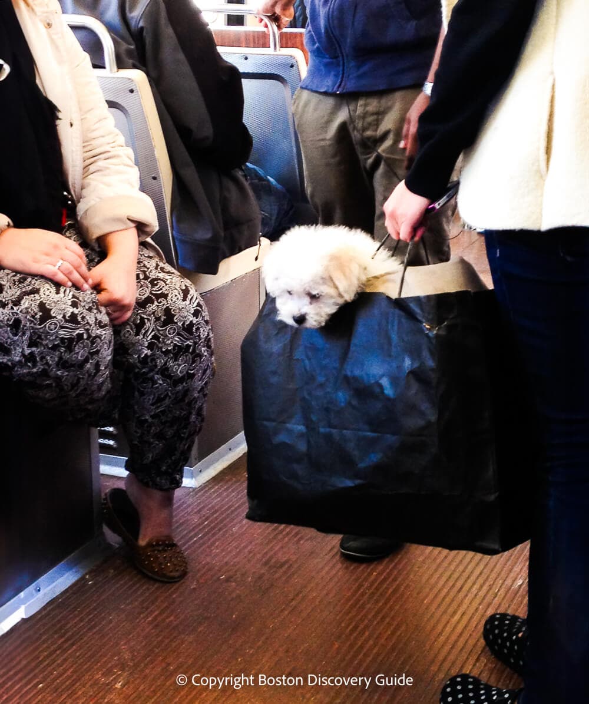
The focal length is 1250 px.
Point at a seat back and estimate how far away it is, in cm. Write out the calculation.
Pixel: (136, 129)
Endpoints: (91, 17), (174, 264)
Apparent span = sqrt((174 - 91)^2 + (264 - 17)^2) = 261 px
Actual span: about 54.0 cm
Distance = focal length * actual span / apparent span = 1250 * 54.0 / 261 = 258.6 cm
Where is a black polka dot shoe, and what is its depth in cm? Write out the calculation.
Pixel: (506, 639)
Endpoints: (497, 614), (520, 674)
Apparent span = sqrt((520 - 497)^2 + (674 - 614)^2) = 64 px
Actual span: about 11.2 cm
Distance = focal length * actual span / apparent span = 1250 * 11.2 / 64 = 218.8 cm
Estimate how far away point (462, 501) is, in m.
1.839
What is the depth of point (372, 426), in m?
1.851
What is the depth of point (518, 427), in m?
1.868
